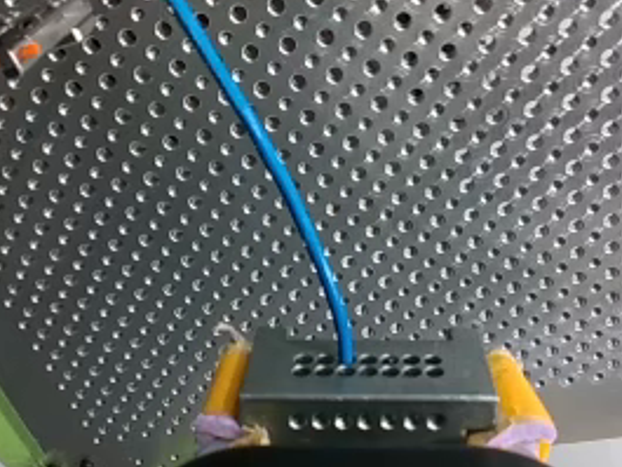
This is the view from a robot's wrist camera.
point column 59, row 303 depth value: 0.49 metres
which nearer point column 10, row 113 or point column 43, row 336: Point column 10, row 113
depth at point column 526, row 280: 0.44 metres
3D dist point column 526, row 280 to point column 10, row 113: 0.32 metres
